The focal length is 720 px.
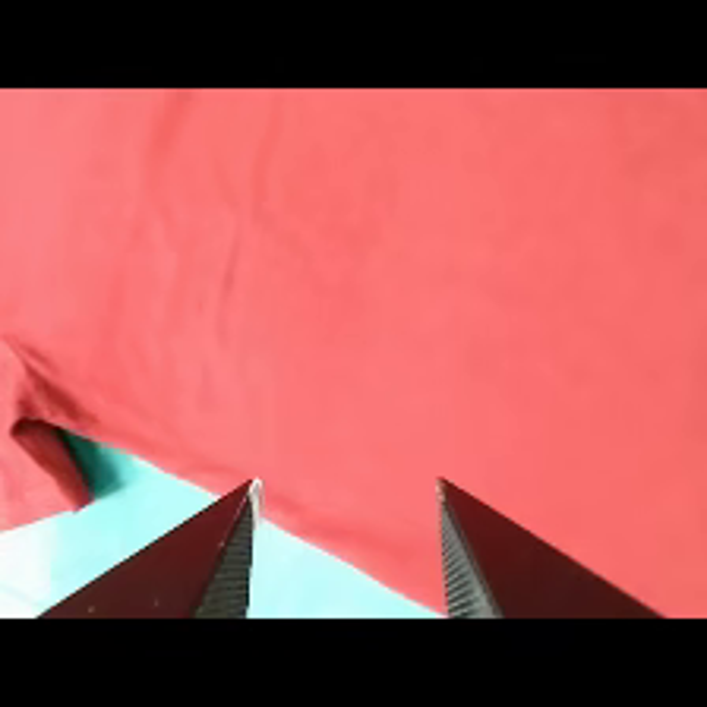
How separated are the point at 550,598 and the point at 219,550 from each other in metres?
0.056

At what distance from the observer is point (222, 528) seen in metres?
0.137

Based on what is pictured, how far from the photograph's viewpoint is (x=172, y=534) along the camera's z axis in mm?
133

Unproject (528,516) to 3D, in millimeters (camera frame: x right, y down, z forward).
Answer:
(98, 55, 321)

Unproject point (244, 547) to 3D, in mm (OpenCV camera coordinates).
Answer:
(-13, 32, 149)

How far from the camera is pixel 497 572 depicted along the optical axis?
4.99 inches

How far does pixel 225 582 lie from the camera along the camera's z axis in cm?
13.5

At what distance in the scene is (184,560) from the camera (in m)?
0.122

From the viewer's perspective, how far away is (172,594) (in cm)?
11.0

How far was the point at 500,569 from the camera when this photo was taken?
127mm

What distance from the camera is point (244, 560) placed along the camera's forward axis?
15.1 centimetres

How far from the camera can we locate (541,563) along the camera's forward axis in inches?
4.93

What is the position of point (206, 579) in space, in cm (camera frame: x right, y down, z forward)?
(-1.7, 3.1, 12.1)
